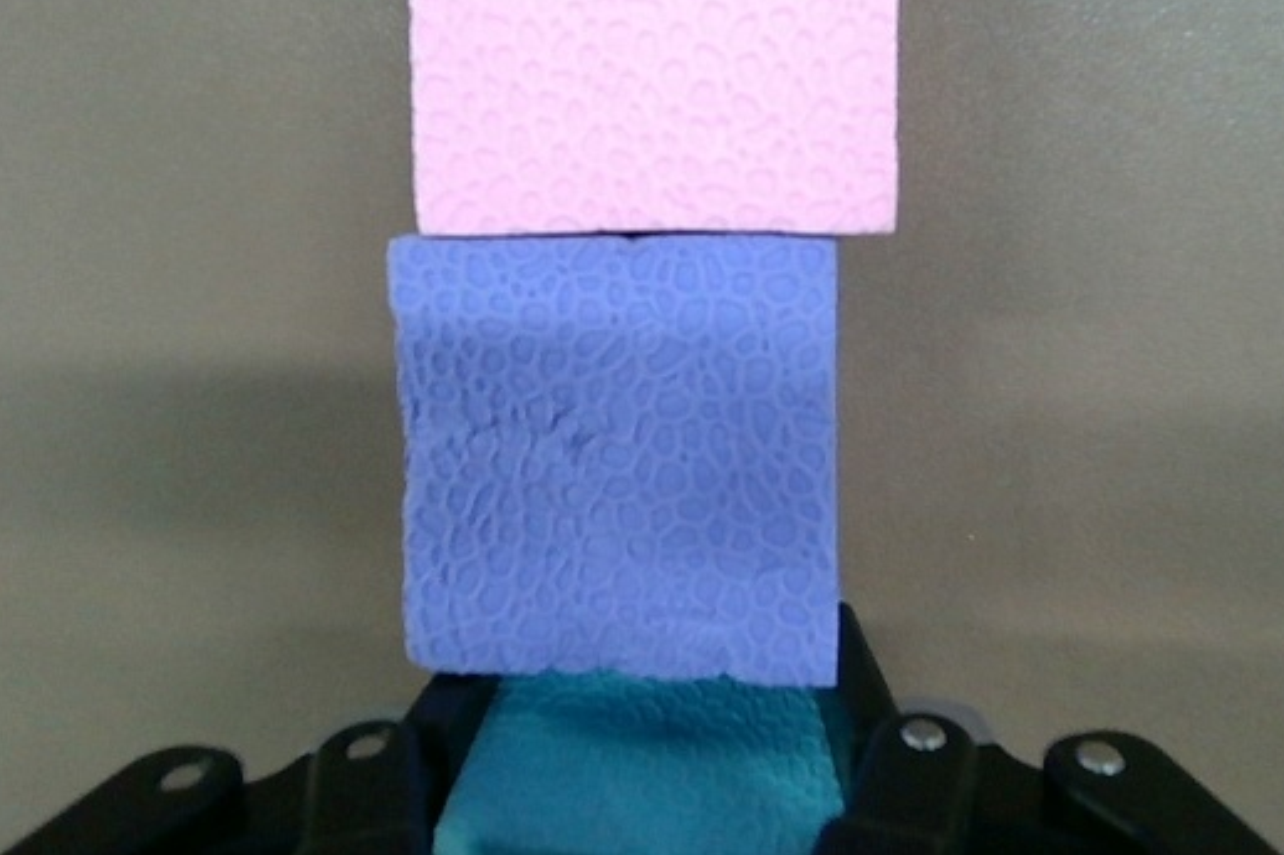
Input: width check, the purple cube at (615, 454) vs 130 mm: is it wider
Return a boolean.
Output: False
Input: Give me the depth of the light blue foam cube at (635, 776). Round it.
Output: About 12 cm.
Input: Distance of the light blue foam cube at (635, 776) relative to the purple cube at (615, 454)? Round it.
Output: About 4 cm.
